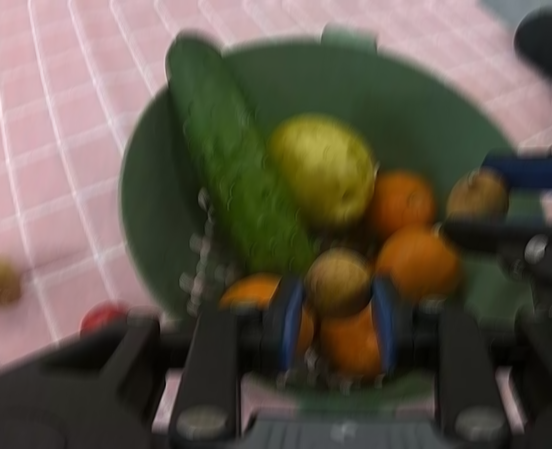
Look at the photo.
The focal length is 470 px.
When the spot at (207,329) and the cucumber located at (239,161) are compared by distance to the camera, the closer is the spot at (207,329).
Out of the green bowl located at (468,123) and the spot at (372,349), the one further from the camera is the green bowl located at (468,123).
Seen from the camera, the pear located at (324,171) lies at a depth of 22.5 cm.
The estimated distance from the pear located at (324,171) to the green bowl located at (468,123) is 8.9 cm.
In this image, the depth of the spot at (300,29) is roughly 38.3 cm.
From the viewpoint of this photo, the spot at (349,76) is 25.9 cm away.
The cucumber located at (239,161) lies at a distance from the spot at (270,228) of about 3.2 cm.
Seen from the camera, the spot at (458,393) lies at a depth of 7.0 cm.
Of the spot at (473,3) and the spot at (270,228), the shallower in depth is the spot at (270,228).
